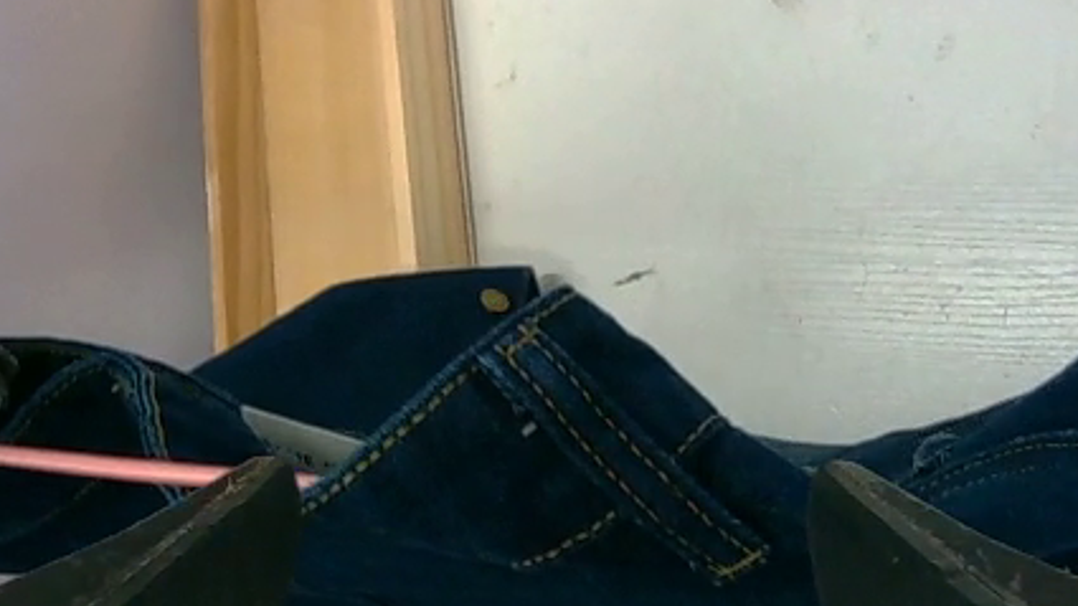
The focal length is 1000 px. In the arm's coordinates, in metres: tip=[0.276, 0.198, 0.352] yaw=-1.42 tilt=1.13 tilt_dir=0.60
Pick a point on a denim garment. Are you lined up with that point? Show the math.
Denim garment: pixel (544, 508)
Going straight down, the gripper lands at: (655, 462)
Gap right in the picture ≈ -0.017 m
Gap up in the picture ≈ -0.008 m
Picture right, in the arm's axes = (cos(yaw), sin(yaw)) = (cos(-1.42), sin(-1.42)) = (0.150, -0.989)
Picture up, in the arm's axes = (-sin(yaw), cos(yaw)) = (0.989, 0.150)
Move = gap right * picture right + gap up * picture up = -0.017 * (0.150, -0.989) + (-0.008) * (0.989, 0.150) = (-0.010, 0.016) m
Goal = tip + move = (0.276, 0.198) + (-0.010, 0.016) = (0.266, 0.214) m
Distance to move = sqrt((-0.010)^2 + 0.016^2) = 0.019 m
Lined up (within 0.02 m)? 0.019 < 0.02, so yes
